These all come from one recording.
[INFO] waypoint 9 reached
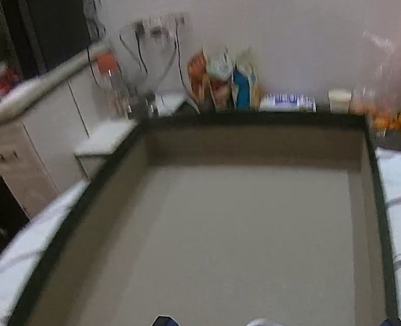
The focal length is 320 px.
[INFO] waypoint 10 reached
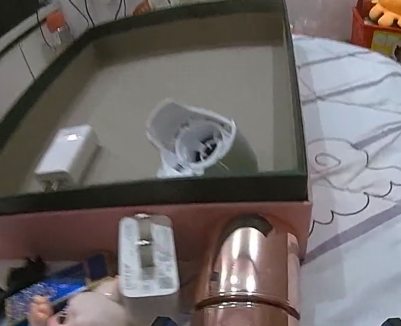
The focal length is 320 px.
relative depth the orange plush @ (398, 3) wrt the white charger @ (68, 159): 54.0cm
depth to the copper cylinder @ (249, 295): 10.9cm
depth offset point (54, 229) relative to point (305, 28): -85.5cm
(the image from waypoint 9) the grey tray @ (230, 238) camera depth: 25.6cm
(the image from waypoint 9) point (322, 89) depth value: 107.0cm
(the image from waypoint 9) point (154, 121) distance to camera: 35.1cm
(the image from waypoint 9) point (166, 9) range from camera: 112.6cm
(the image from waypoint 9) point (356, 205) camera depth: 25.3cm
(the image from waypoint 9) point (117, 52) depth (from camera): 128.2cm
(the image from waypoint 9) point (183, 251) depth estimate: 25.6cm
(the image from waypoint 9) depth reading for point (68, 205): 36.0cm
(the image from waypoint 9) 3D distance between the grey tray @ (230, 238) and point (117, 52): 121.9cm
